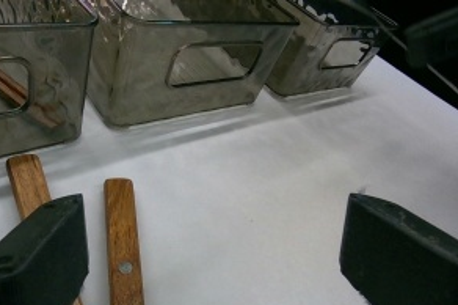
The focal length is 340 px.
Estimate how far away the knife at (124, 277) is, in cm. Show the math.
True size: about 1.4 cm
Edges: (108, 278), (141, 276)
Apparent size = sqrt((141 - 108)^2 + (278 - 276)^2) = 33 px
Depth = focal length * true size / apparent size = 340 * 1.4 / 33 = 14.4 cm
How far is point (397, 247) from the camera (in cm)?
7.6
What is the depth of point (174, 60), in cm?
21.1
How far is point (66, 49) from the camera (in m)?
0.16
